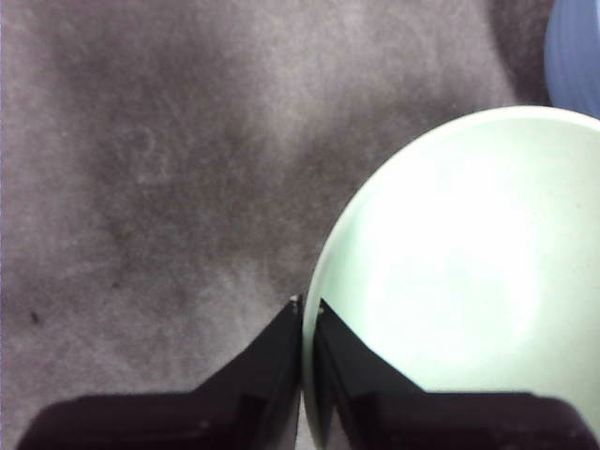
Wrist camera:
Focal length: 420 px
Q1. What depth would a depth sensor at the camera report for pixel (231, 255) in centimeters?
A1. Close to 17.7cm.

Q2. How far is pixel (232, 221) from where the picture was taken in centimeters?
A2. Roughly 17.8cm from the viewpoint.

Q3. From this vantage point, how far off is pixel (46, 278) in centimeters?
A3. I'd say 16.0cm.

